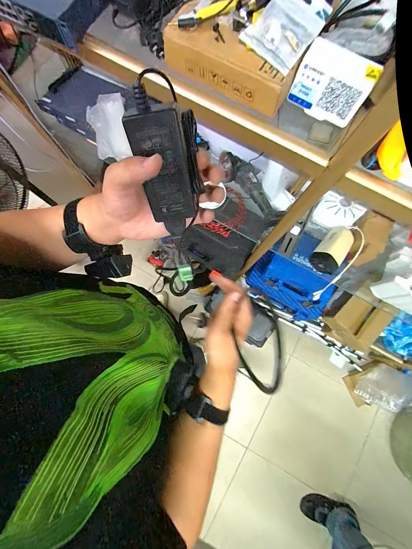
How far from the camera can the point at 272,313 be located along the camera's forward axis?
149.7 cm

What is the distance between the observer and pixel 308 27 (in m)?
0.365

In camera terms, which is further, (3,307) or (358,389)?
(358,389)

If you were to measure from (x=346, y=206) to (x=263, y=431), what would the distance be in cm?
159.6

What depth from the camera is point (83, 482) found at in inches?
7.02

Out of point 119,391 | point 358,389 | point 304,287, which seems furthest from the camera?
point 358,389

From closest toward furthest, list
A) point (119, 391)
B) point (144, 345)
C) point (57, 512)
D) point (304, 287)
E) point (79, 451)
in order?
point (57, 512) < point (79, 451) < point (119, 391) < point (144, 345) < point (304, 287)

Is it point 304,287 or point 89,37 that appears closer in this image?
point 89,37

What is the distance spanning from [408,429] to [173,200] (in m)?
1.973

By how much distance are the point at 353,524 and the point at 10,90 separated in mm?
2424

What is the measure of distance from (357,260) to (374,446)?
4.663 feet

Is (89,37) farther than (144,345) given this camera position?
Yes

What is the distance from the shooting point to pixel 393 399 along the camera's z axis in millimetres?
1392

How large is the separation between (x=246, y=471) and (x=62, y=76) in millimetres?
2385

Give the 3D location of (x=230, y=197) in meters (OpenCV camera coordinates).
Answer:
(0.122, -0.386, 1.164)

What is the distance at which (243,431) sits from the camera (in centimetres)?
141.4

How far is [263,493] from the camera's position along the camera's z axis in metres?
1.549

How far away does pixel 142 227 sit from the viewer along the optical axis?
0.913 feet

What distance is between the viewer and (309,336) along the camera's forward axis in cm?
149.8

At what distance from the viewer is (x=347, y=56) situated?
0.353m

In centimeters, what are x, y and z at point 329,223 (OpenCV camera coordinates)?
(46.6, -19.1, 87.7)

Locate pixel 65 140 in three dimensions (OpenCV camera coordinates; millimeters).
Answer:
(-556, -532, 925)

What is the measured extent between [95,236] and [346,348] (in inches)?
65.45
